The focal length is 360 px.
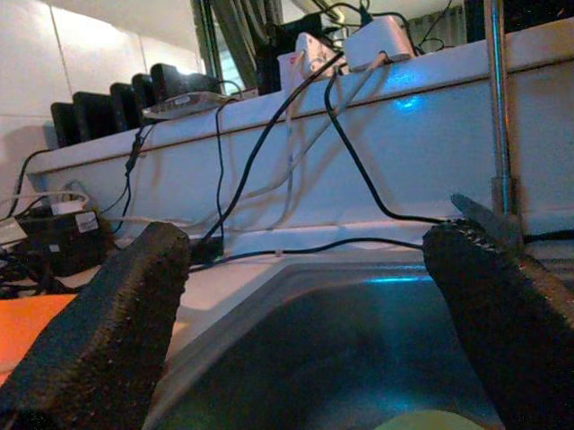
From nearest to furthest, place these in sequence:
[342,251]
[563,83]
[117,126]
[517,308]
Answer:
[517,308] < [563,83] < [342,251] < [117,126]

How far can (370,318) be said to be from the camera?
418mm

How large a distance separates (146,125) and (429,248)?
601 millimetres

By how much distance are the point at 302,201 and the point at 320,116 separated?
0.126 metres

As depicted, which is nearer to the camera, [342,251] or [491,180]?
[491,180]

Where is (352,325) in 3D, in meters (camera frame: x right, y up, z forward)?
(0.074, -0.137, 0.420)

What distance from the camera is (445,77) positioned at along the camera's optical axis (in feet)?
1.342

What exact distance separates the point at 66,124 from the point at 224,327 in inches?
27.38

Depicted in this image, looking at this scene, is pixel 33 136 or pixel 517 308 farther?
pixel 33 136

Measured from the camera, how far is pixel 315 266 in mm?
473

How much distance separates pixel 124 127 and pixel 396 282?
0.615 m

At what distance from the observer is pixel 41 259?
0.623 metres

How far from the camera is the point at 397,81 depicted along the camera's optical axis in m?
0.428

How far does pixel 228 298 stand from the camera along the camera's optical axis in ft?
1.387

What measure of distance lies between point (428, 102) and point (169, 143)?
40.9 cm

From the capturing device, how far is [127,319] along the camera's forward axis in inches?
2.39

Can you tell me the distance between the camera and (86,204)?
0.704 metres

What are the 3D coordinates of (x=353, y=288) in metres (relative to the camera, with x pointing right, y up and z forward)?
(0.076, -0.094, 0.422)

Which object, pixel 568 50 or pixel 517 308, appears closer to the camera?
pixel 517 308

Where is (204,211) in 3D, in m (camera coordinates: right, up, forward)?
(-0.142, -0.004, 0.604)

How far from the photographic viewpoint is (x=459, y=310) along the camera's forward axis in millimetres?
86

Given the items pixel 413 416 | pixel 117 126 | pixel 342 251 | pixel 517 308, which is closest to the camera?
pixel 517 308

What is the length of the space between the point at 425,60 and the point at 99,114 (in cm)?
66.8
